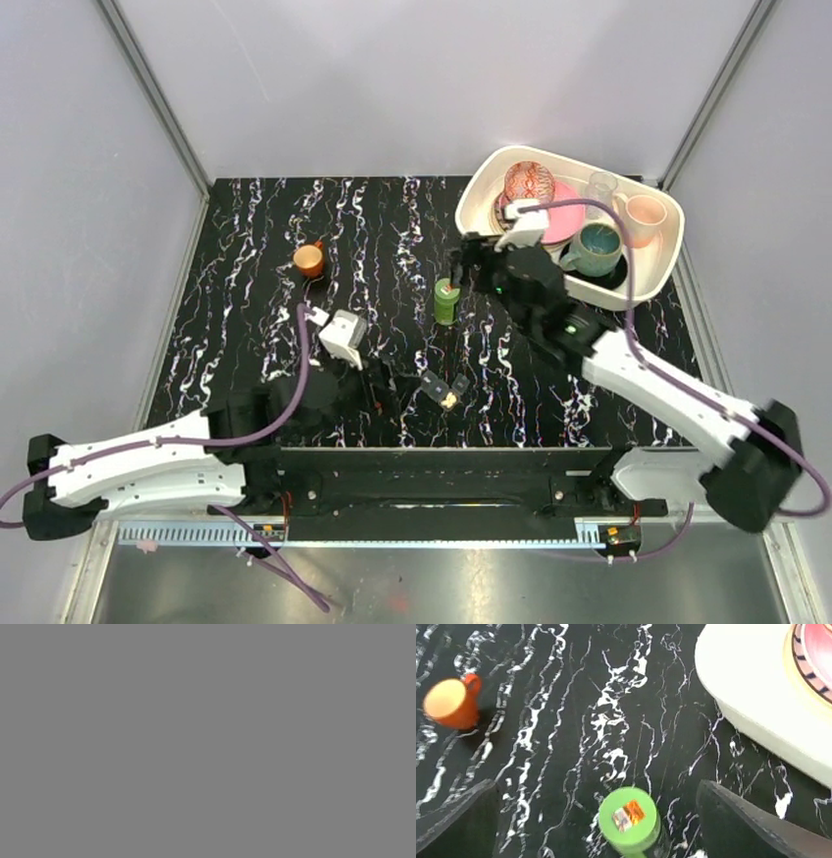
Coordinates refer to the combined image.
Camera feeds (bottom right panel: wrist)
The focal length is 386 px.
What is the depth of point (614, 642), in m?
0.561
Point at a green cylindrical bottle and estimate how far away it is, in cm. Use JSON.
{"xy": [631, 823], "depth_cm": 31.0}
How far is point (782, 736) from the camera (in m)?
0.341
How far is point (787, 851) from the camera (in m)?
0.083
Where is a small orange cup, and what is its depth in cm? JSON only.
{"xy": [453, 702], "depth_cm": 50.8}
